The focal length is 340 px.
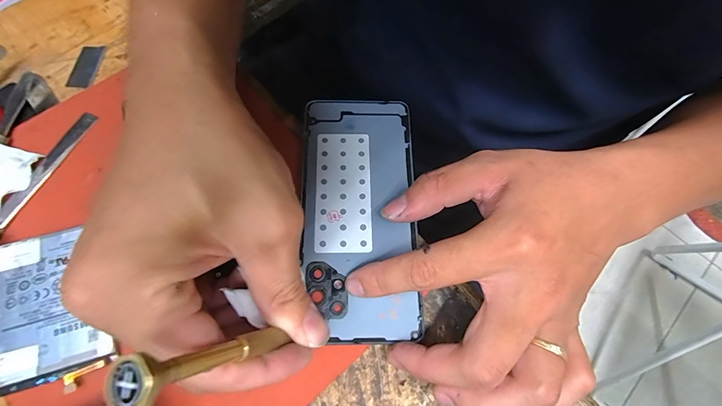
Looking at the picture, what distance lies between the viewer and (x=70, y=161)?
0.22 metres

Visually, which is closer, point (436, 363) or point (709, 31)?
point (436, 363)

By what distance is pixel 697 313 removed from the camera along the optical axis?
2.857ft

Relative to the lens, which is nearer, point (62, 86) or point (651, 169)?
point (651, 169)

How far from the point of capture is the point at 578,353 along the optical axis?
0.16 m

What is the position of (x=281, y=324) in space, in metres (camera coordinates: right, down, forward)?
(-0.034, 0.052, 0.144)

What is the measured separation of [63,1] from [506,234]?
37.1cm

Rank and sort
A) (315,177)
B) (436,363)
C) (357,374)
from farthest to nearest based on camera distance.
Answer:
(315,177), (357,374), (436,363)

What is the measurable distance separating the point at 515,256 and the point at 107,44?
319 mm

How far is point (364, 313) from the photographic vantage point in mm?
191

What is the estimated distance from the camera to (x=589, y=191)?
17.4 centimetres

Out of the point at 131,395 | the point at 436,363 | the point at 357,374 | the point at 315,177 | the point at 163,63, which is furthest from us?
the point at 315,177

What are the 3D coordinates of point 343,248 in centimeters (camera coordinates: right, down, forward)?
(-1.1, 2.7, 20.2)

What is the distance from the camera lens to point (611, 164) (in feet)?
0.61

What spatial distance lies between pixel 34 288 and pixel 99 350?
0.05 metres

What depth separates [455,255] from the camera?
0.521ft

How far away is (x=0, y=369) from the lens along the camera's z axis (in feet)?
0.56

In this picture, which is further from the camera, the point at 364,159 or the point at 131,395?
the point at 364,159

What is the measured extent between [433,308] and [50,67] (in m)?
0.32

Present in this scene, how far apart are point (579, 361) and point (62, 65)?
38.1 centimetres

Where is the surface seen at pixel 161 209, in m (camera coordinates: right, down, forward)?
(-0.064, 0.002, 0.108)

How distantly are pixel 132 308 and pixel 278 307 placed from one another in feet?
0.18

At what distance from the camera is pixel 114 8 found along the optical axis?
27.1 cm
